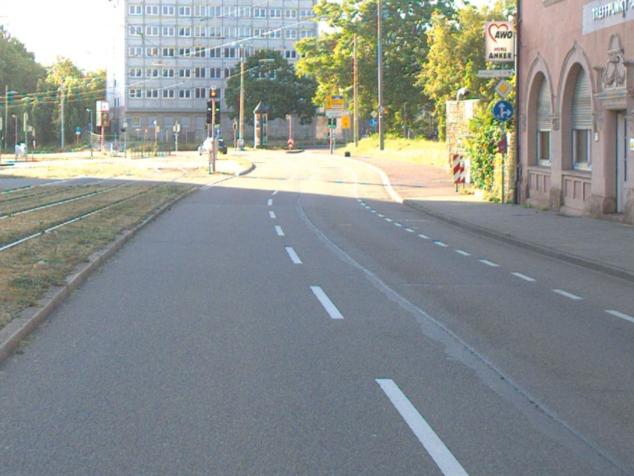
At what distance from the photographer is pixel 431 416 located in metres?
7.52

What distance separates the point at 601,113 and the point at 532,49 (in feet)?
22.2

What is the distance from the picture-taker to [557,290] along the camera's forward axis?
15.2 m

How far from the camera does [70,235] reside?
64.4 ft

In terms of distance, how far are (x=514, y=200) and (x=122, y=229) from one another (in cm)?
1586

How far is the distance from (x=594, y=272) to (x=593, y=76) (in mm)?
11302

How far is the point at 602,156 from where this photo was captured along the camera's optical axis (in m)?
27.4

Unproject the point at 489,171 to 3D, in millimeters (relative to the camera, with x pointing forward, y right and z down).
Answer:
(39468, 5518, -2056)

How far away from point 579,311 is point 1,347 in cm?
636

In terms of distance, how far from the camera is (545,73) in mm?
32310

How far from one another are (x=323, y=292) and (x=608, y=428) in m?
6.99

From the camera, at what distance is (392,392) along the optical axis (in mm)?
8260

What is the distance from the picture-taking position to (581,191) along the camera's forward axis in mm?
29154

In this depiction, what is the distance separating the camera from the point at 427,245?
22363mm

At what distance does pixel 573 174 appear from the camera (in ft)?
97.6

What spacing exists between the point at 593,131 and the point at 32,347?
66.8 feet

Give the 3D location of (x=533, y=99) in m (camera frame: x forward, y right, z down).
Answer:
(34.36, 6.06, -3.71)

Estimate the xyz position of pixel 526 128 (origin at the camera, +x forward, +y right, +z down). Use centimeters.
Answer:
(3452, 586, -294)
